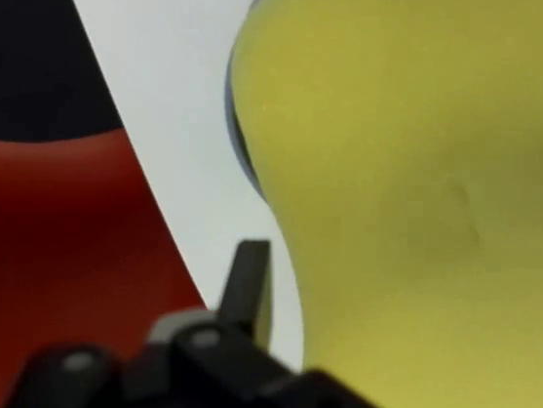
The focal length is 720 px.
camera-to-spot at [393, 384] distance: 238 millimeters
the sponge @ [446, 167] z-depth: 214 millimeters
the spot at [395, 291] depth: 230 millimeters
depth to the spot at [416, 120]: 207 millimeters
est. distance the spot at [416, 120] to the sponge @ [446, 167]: 18 millimeters
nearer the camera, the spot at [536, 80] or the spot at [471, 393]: the spot at [536, 80]
